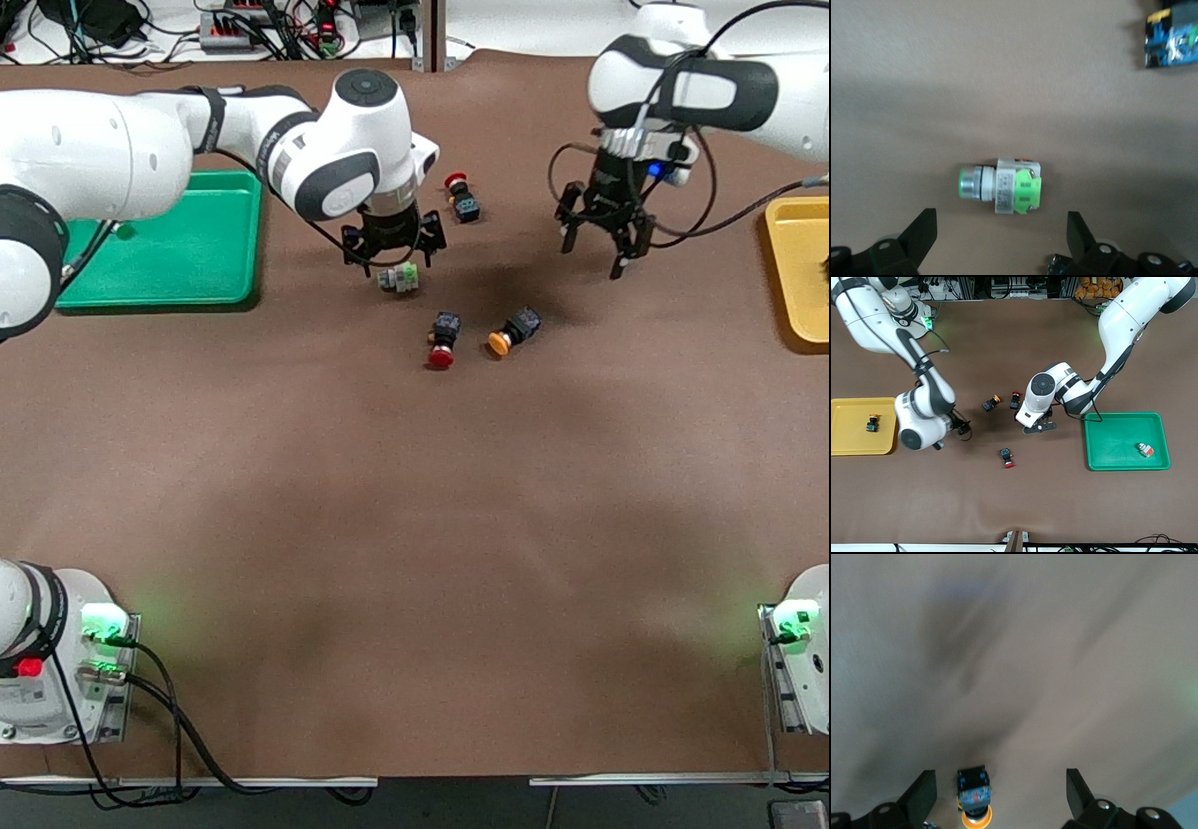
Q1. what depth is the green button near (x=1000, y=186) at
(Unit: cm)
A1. Close to 16.6 centimeters.

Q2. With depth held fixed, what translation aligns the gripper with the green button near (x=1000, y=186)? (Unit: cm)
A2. The move is 0.2 centimeters left and 2.8 centimeters up.

